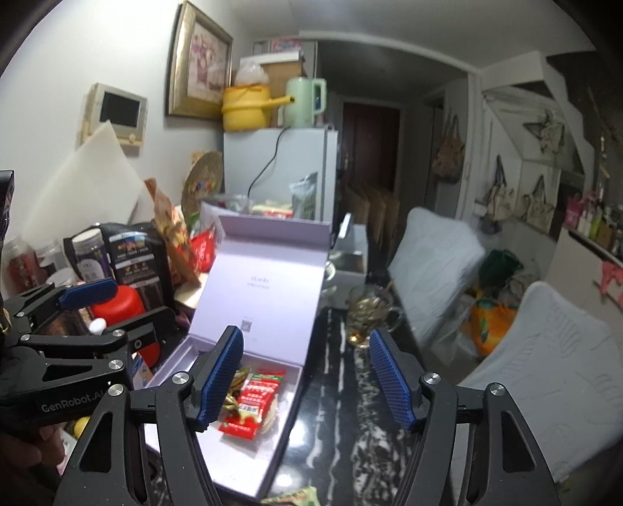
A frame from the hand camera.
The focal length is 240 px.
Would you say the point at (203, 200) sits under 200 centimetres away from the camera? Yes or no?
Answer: yes
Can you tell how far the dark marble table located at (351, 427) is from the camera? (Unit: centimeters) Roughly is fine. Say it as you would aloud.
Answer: thirty-one centimetres
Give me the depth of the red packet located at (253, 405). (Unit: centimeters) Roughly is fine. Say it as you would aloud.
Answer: thirty centimetres
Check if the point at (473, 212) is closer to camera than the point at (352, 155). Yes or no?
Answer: yes
